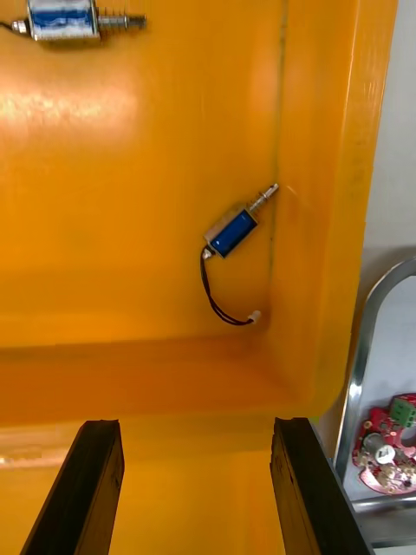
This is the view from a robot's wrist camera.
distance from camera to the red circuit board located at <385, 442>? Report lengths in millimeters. 251 millimeters
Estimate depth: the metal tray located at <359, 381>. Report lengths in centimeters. 22.2 centimeters
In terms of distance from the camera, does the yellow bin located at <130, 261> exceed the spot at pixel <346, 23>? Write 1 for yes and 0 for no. 1
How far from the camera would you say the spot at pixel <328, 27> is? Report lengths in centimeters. 13.4 centimeters
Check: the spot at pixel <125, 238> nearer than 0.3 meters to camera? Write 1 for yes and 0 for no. 1
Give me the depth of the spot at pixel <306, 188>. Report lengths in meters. 0.163 meters
